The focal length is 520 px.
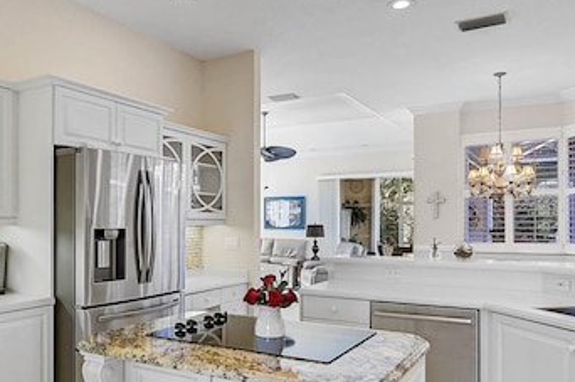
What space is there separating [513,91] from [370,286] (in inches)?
155

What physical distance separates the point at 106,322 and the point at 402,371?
6.62ft

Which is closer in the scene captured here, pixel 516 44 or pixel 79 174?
pixel 79 174

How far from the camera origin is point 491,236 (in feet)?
22.7

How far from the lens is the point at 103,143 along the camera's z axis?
131 inches

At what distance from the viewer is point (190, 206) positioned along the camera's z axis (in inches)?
169

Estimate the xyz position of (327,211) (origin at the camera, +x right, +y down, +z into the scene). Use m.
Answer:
(0.82, 0.46, 11.19)

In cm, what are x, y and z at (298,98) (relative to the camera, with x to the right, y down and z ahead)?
(12, -111, 647)

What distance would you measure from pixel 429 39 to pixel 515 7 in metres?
0.76

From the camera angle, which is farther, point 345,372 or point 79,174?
point 79,174

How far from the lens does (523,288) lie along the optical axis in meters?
3.25

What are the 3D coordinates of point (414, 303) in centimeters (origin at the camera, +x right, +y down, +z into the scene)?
(74, 67, 307)

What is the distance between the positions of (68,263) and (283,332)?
160 cm

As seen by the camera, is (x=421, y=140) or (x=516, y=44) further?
(x=421, y=140)

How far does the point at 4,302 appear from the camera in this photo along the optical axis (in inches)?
106

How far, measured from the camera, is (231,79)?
4819 mm

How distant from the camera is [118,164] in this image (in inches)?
122

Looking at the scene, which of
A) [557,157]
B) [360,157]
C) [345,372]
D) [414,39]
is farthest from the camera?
[360,157]

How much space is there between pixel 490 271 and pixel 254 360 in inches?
88.9

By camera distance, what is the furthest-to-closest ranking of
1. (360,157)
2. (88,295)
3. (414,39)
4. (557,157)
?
1. (360,157)
2. (557,157)
3. (414,39)
4. (88,295)

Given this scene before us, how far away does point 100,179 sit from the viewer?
2976mm

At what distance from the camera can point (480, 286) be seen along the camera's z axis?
342 cm

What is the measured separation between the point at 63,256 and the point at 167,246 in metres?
0.73
